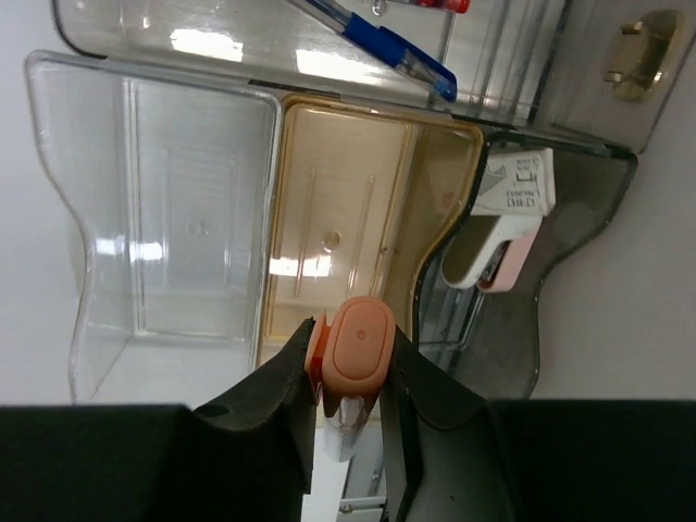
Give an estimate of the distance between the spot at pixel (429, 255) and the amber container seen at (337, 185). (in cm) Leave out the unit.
6.4
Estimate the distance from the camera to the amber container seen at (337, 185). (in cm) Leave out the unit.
23.2
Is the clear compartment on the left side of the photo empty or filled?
The clear compartment on the left appears to be empty.
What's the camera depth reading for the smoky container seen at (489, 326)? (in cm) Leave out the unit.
28.1
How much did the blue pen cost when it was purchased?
The photo does not show what the blue pen cost, so I cannot tell.
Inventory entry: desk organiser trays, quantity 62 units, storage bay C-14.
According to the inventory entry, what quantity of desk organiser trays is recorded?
62 units
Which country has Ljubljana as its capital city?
Ljubljana is the capital city of Slovenia.
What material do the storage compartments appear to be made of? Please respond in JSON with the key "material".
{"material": "plastic"}
